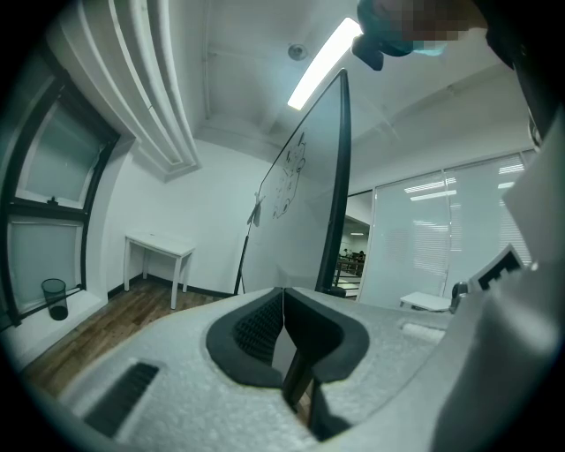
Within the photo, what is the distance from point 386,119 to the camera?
156.1cm

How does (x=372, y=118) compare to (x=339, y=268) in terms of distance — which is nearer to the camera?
(x=372, y=118)

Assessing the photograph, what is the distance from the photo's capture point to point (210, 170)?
81.72 inches

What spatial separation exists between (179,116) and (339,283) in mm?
4531

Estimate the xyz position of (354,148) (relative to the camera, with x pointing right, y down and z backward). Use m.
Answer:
(1.734, -1.834, -2.761)

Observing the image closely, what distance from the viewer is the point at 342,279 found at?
3557 millimetres

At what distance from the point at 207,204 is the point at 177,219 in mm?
553

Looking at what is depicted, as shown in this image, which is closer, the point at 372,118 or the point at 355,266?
the point at 372,118

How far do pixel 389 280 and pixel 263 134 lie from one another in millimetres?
3512

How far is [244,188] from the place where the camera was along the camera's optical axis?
2.273 m

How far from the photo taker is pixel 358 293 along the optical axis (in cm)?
186.9

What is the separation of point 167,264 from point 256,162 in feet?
7.879

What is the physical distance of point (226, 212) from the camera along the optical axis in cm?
214.8

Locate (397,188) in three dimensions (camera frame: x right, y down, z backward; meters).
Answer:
(1.849, -0.577, -1.724)

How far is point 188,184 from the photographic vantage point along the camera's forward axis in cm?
193.8

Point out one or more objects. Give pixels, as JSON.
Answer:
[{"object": "board", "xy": [296, 212]}]

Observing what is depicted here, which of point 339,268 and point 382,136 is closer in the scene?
point 382,136

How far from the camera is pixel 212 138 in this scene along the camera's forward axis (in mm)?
2158
